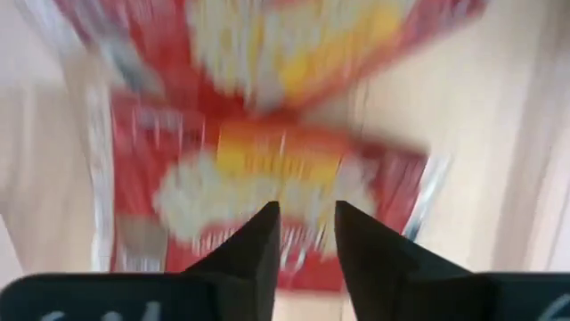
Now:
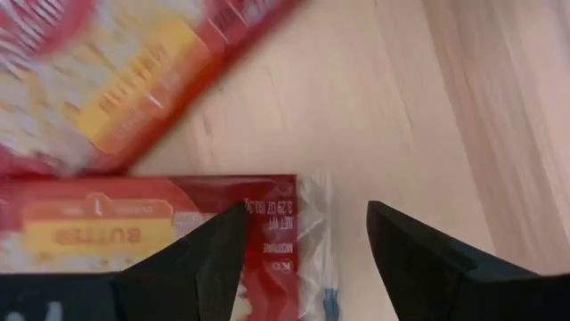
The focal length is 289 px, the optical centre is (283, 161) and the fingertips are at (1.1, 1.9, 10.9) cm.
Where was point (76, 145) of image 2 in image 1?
[269, 92]
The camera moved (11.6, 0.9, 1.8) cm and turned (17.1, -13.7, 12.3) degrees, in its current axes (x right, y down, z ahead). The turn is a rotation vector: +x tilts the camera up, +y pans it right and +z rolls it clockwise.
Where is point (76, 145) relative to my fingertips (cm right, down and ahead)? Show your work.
In image 1: (269, 92)
Lens distortion: small
Corrected for the turn = (269, 92) rotated by (-17.1, 13.7, -12.3) degrees = (333, 176)
Shift in x = 333 − 76 = 257 px
Pixels from centre = 333 − 283 = 50 px
Depth = (focal length × move right − pixels from centre × move ahead) / shift = (289 × 11.6 − 50 × 1.8) / 257 = (3352.4 − 90) / 257 = 3262.4 / 257 = 12.7 cm
Right of the camera = (x − centre x) × depth / focal length = (76 − 283) × 12.7 / 289 = -9.1 cm
Down from the camera = (y − centre y) × depth / focal length = (145 − 161) × 12.7 / 289 = -0.7 cm
From the fingertips = (right, down, depth) − fingertips = (-9.1, -0.7, 12.7) − (1.1, 1.9, 10.9) = (-10.2, -2.6, 1.8) cm
Between the fingers? no
